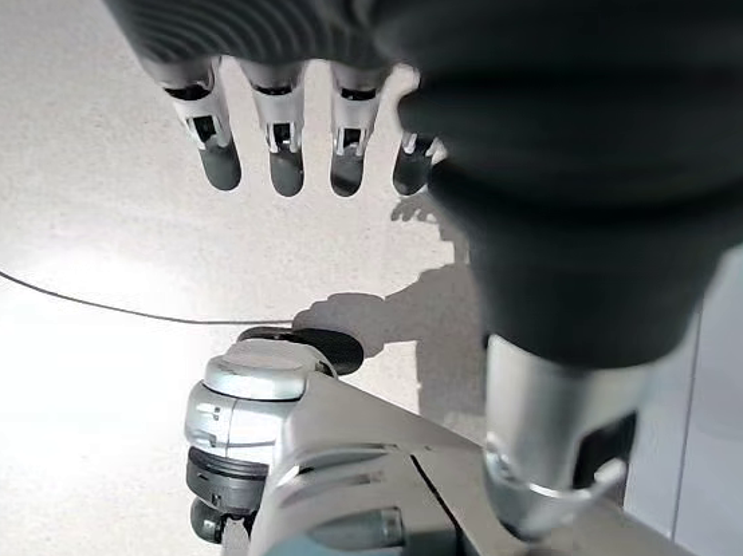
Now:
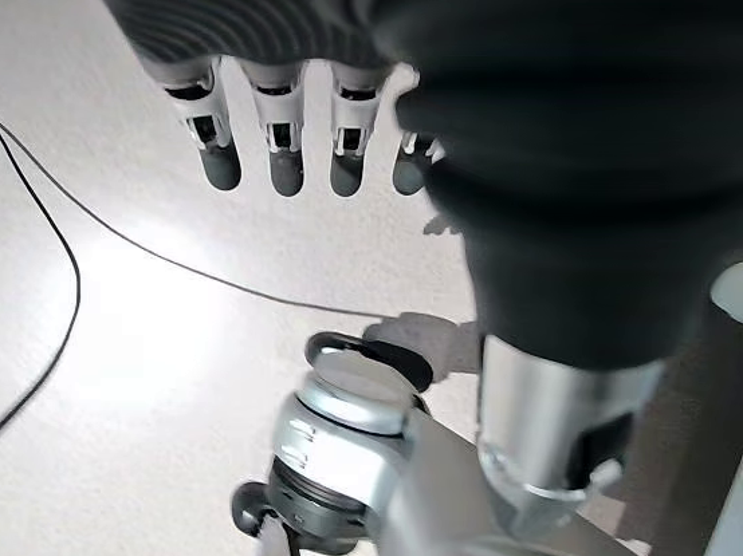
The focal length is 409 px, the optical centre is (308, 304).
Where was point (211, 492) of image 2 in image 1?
[168, 513]
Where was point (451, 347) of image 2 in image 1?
[376, 320]
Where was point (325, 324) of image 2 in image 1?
[252, 322]
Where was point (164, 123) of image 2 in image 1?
[46, 148]
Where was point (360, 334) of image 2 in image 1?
[289, 324]
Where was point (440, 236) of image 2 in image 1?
[346, 218]
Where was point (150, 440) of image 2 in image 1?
[93, 474]
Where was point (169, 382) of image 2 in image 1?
[102, 411]
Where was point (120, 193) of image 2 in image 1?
[11, 227]
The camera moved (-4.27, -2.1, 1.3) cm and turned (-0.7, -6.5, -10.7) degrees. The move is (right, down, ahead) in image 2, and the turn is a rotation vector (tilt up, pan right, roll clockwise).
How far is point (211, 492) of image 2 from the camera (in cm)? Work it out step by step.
Same point in image 1: (168, 513)
Lens distortion: small
With the camera's turn undone = (168, 513) rotated by (0.7, 6.5, 10.7) degrees = (185, 475)
Parallax in x = 185 - 211 = -26 px
Pixels from centre = 185 - 308 = -123 px
Depth = (focal length * move right - pixels from centre * move ahead) / parallax = (409 * (-4.27) - (-123) * 1.3) / (-26) = (-1746.43 - (-159.9)) / (-26) = -1586.53 / (-26) = 61.0 cm
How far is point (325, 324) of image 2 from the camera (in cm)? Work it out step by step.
Same point in image 1: (252, 322)
Lens distortion: small
With the camera's turn undone = (252, 322) rotated by (0.7, 6.5, 10.7) degrees = (297, 311)
Parallax in x = 297 - 325 = -28 px
Pixels from centre = 297 - 308 = -11 px
Depth = (focal length * move right - pixels from centre * move ahead) / parallax = (409 * (-4.27) - (-11) * 1.3) / (-28) = (-1746.43 - (-14.3)) / (-28) = -1732.13 / (-28) = 61.9 cm
